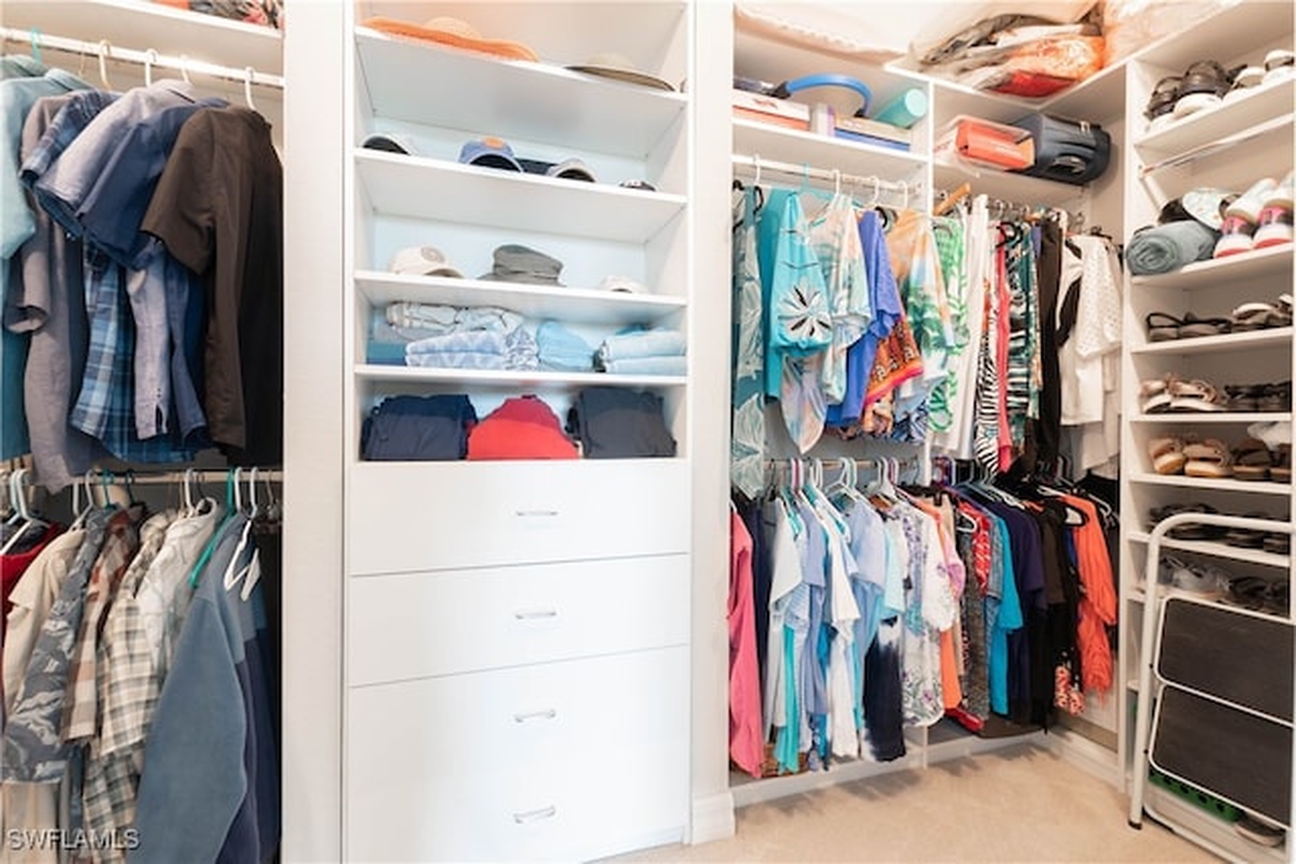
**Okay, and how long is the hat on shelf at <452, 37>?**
1.1 feet

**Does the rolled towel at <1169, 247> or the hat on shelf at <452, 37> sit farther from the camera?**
the rolled towel

